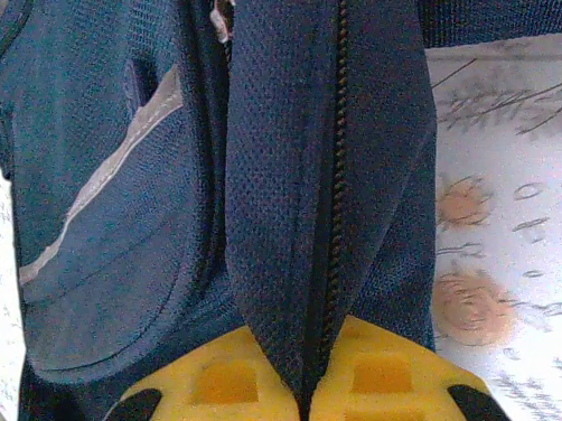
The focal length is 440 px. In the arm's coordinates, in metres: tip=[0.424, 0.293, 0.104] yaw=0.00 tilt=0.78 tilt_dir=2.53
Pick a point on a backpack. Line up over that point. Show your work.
Backpack: pixel (317, 125)
Spot straight below the gripper: (360, 307)
Offset right in the picture ~ 0.014 m, after correcting for the viewing angle (in raw pixels, the point is left of the landing spot)
Offset up in the picture ~ 0.043 m
Picture right, in the arm's axes = (cos(yaw), sin(yaw)) = (cos(0.00), sin(0.00)) = (1.000, 0.000)
Picture up, in the arm's axes = (-sin(yaw), cos(yaw)) = (0.000, 1.000)
Move = offset right * picture right + offset up * picture up = 0.014 * (1.000, 0.000) + 0.043 * (0.000, 1.000) = (0.014, 0.043) m
Goal = tip + move = (0.424, 0.293) + (0.014, 0.043) = (0.438, 0.336) m
Distance to move = sqrt(0.014**2 + 0.043**2) = 0.045 m
Already lined up (within 0.02 m)? 0.045 >= 0.02, so no
